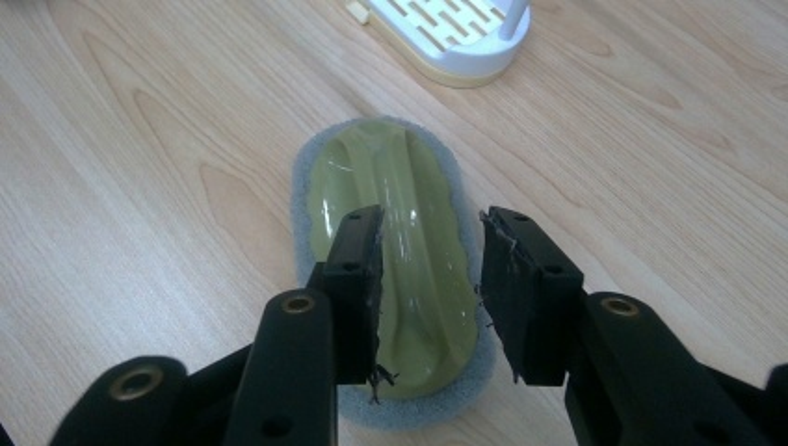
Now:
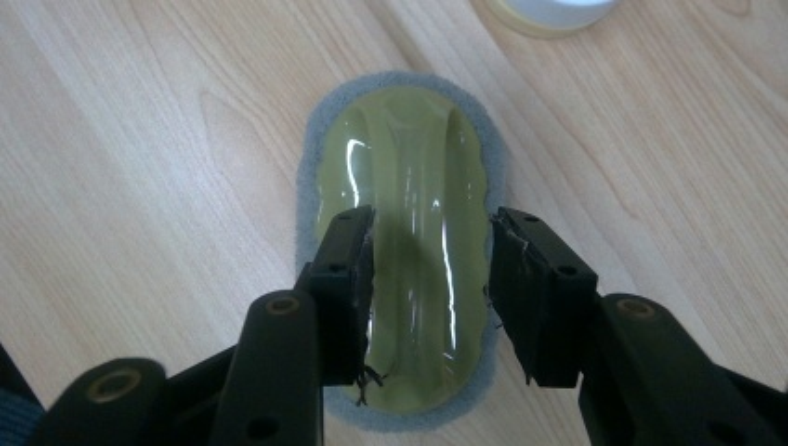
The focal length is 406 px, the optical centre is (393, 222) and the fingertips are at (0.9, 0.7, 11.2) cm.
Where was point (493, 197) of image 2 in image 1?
[456, 198]
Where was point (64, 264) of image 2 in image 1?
[74, 332]
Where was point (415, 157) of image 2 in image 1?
[388, 169]
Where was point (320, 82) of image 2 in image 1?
[299, 142]
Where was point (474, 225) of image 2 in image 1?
[447, 228]
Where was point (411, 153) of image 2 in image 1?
[384, 166]
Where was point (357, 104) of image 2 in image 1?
[334, 139]
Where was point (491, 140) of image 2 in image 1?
[444, 156]
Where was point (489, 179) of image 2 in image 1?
[450, 184]
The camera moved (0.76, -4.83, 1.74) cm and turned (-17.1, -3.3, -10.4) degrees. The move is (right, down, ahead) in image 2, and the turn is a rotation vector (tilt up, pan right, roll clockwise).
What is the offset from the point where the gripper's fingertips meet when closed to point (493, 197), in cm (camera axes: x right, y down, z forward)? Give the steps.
In image 1: (456, 198)
Lens distortion: small
With the camera's turn undone = (456, 198) rotated by (17.1, 3.3, 10.4) degrees = (500, 85)
Parallax in y = 85 - 197 = -112 px
Pixels from centre = 85 - 222 = -137 px
Depth = (focal length · move down - pixels from centre · move ahead) / parallax = (406 · (-4.83) - (-137) · 1.74) / (-112) = (-1960.98 - (-238.38)) / (-112) = -1722.6 / (-112) = 15.4 cm
Right of the camera = (x - centre x) · depth / focal length = (493 - 393) · 15.4 / 406 = 3.8 cm
Down from the camera = (y - centre y) · depth / focal length = (197 - 222) · 15.4 / 406 = -0.9 cm
Offset = (right, down, depth) - fingertips = (3.8, -0.9, 15.4) - (0.9, 0.7, 11.2) = (2.9, -1.6, 4.2) cm
Would the fingertips close on that exact spot? no
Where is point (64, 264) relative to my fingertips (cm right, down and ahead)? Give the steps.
In image 1: (74, 332)
Lens distortion: small
With the camera's turn undone = (74, 332) rotated by (17.1, 3.3, 10.4) degrees = (111, 153)
Parallax in y = 153 - 264 = -111 px
Pixels from centre = 153 - 222 = -69 px
Depth = (focal length · move down - pixels from centre · move ahead) / parallax = (406 · (-4.83) - (-69) · 1.74) / (-111) = (-1960.98 - (-120.06)) / (-111) = -1840.92 / (-111) = 16.6 cm
Right of the camera ≈ -13.6 cm
Down from the camera ≈ 1.8 cm
Offset = (right, down, depth) - fingertips = (-13.6, 1.8, 16.6) - (0.9, 0.7, 11.2) = (-14.5, 1.1, 5.4) cm
Would the fingertips close on that exact spot? no
